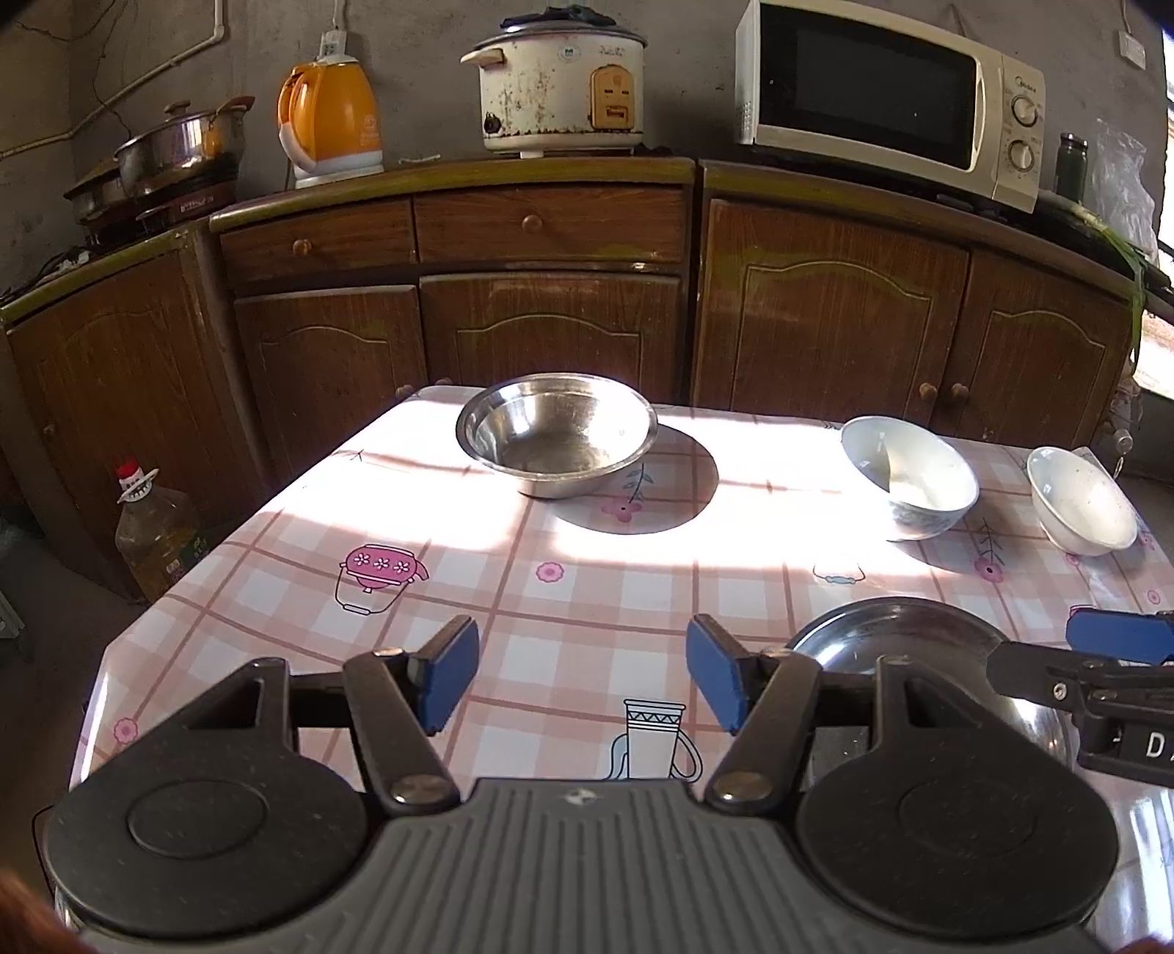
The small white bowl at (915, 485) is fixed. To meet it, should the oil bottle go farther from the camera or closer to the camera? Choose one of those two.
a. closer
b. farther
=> a. closer
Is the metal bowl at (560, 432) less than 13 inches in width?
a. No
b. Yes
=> b. Yes
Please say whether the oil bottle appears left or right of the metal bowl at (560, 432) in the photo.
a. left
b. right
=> a. left
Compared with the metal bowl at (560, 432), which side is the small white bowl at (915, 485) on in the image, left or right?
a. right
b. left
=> a. right
